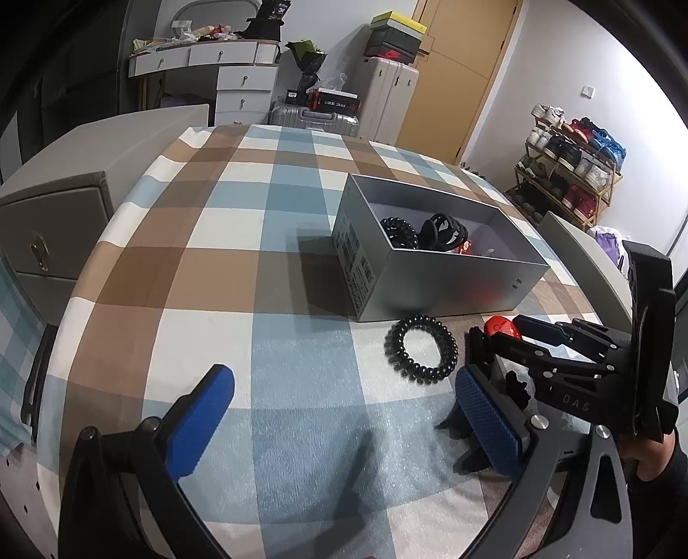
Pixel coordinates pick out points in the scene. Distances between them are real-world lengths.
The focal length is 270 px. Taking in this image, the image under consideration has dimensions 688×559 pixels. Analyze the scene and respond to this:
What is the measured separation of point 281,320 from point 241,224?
110 mm

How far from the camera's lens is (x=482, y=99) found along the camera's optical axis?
1.659 metres

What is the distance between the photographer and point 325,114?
1.134 meters

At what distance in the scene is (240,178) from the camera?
0.914 feet

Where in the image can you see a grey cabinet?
[47,240]

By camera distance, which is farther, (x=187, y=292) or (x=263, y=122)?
(x=263, y=122)

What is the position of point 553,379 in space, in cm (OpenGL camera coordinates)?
(12.5, -5.2, -11.6)

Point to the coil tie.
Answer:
(422, 348)

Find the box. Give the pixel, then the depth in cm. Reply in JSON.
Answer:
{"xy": [430, 275], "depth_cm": 15.8}

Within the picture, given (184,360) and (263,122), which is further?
(263,122)

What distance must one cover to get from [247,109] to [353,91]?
0.735 meters

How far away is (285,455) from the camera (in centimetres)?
11.2

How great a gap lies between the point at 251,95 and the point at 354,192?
5.059 feet

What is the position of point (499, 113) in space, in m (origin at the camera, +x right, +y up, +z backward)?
(1.368, 1.585, -1.628)

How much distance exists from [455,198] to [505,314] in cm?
12.5

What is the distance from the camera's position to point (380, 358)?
16.5 cm

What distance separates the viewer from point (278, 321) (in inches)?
6.49

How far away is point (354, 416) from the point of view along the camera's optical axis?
135mm

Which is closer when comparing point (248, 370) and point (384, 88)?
point (248, 370)

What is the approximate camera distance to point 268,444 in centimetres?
11.3
